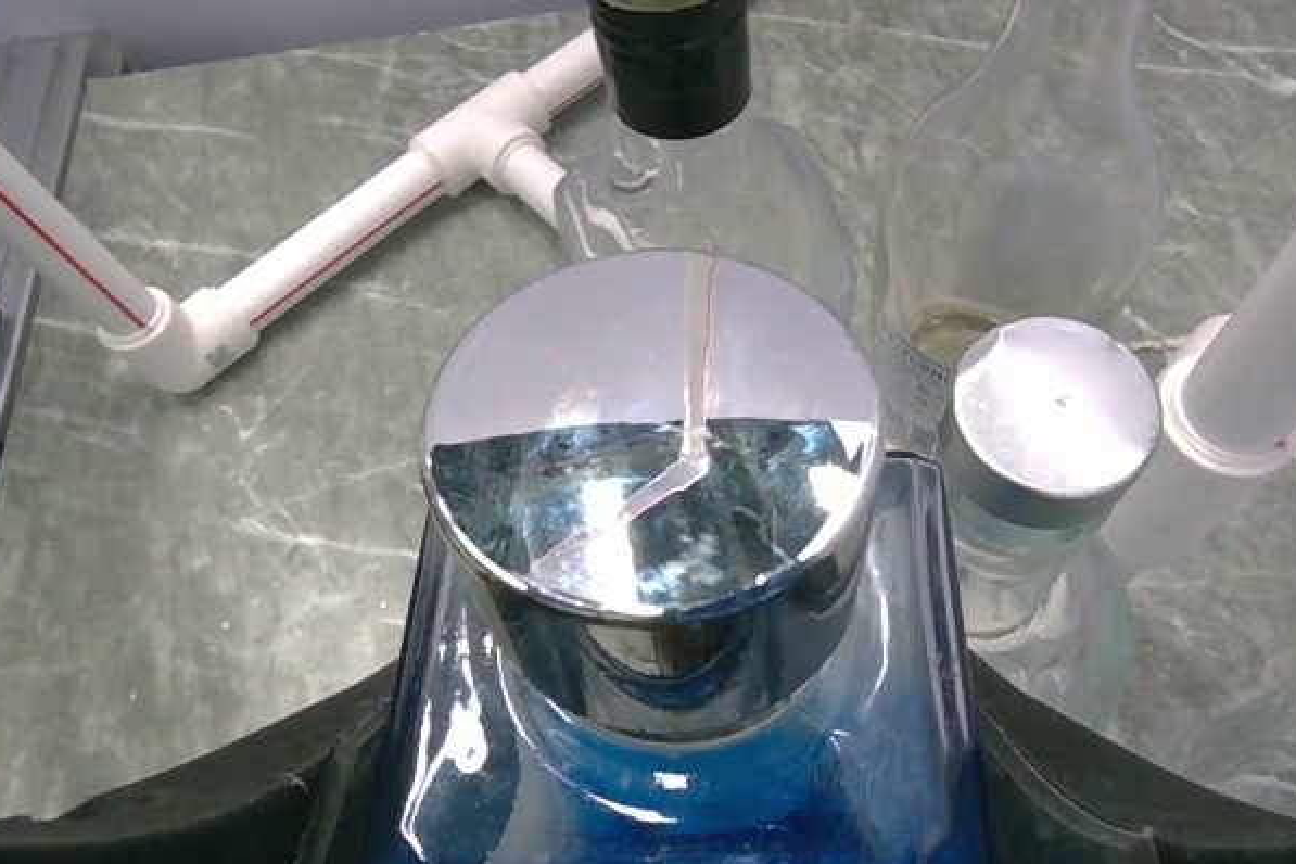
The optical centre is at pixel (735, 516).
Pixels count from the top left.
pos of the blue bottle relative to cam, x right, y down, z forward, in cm [-0.6, 3.0, 9.2]
